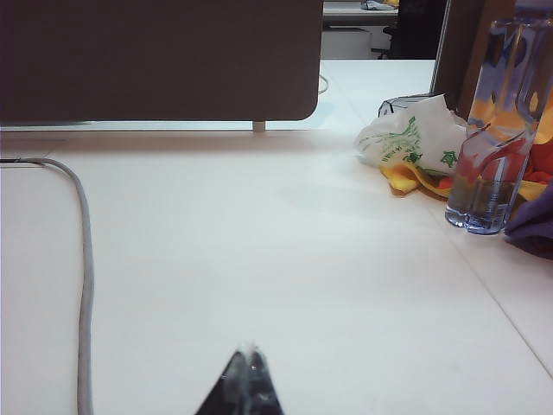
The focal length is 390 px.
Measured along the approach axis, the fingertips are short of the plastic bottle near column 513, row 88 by 27 cm.
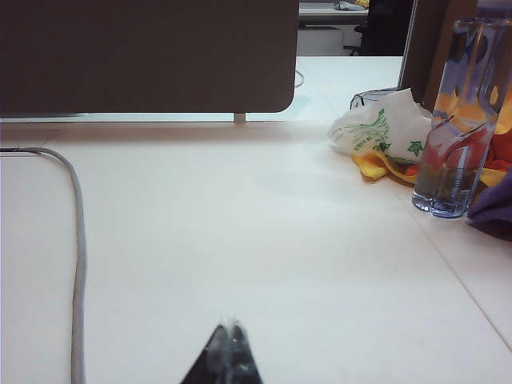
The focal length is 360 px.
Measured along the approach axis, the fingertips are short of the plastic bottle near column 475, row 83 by 27 cm.
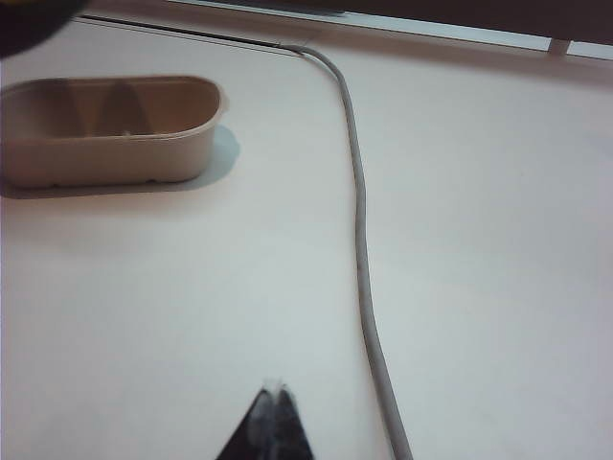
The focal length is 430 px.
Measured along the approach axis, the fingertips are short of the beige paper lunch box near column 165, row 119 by 31 cm.
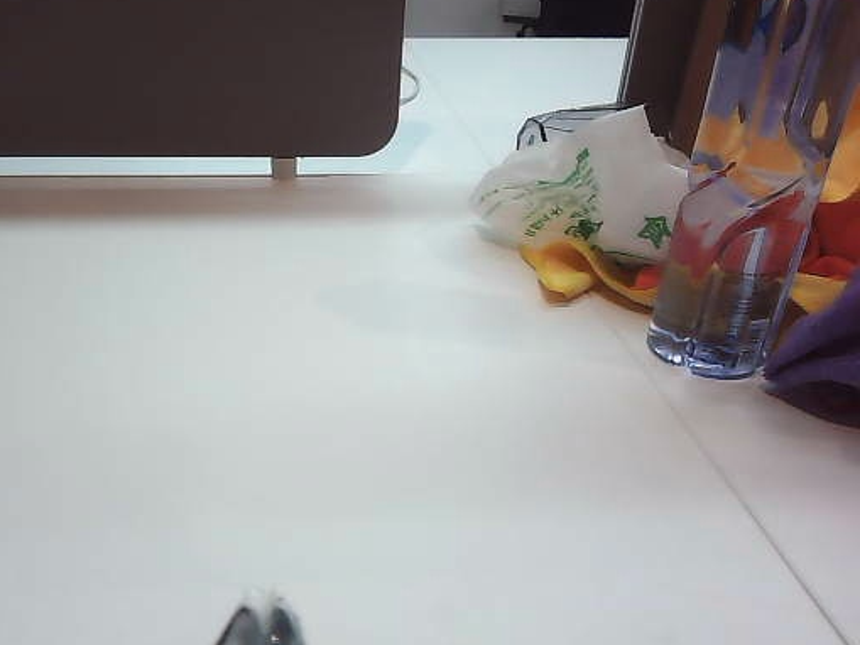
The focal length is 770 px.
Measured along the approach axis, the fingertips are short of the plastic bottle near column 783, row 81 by 27 cm.
